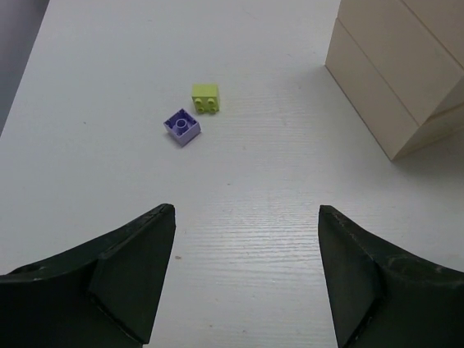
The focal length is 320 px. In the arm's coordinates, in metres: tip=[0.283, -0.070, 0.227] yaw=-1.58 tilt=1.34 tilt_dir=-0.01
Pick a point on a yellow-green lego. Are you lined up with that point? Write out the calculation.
Yellow-green lego: pixel (205, 98)
Spot straight below the gripper: (247, 279)
Offset right in the picture ≈ -0.057 m
Offset up in the picture ≈ 0.216 m
Picture right, in the arm's axes = (cos(yaw), sin(yaw)) = (cos(-1.58), sin(-1.58)) = (-0.009, -1.000)
Picture up, in the arm's axes = (-sin(yaw), cos(yaw)) = (1.000, -0.009)
Move = offset right · picture right + offset up · picture up = -0.057 · (-0.009, -1.000) + 0.216 · (1.000, -0.009) = (0.217, 0.055) m
Target = tip + move = (0.283, -0.070) + (0.217, 0.055) = (0.500, -0.015) m
Distance to move = √(0.217² + 0.055²) = 0.224 m
Lined up (within 0.02 m)? 0.224 ≥ 0.02, so no
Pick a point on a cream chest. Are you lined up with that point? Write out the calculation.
Cream chest: pixel (411, 57)
Spot straight below the gripper: (247, 279)
Offset right in the picture ≈ 0.145 m
Offset up in the picture ≈ 0.173 m
Picture right, in the arm's axes = (cos(yaw), sin(yaw)) = (cos(-1.58), sin(-1.58)) = (-0.009, -1.000)
Picture up, in the arm's axes = (-sin(yaw), cos(yaw)) = (1.000, -0.009)
Move = offset right · picture right + offset up · picture up = 0.145 · (-0.009, -1.000) + 0.173 · (1.000, -0.009) = (0.172, -0.147) m
Target = tip + move = (0.283, -0.070) + (0.172, -0.147) = (0.455, -0.217) m
Distance to move = √(0.172² + (-0.147)²) = 0.226 m
Lined up (within 0.02 m)? 0.226 ≥ 0.02, so no
